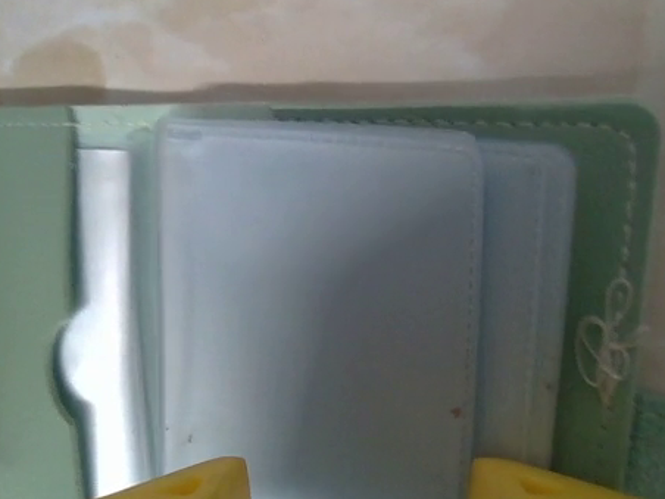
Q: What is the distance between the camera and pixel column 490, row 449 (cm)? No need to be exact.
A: 9
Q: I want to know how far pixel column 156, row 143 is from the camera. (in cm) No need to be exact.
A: 11
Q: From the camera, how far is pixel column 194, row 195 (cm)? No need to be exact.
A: 10
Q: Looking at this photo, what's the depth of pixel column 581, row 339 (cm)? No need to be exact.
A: 9
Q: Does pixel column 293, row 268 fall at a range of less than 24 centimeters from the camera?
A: yes
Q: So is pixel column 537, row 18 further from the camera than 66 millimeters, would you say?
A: yes
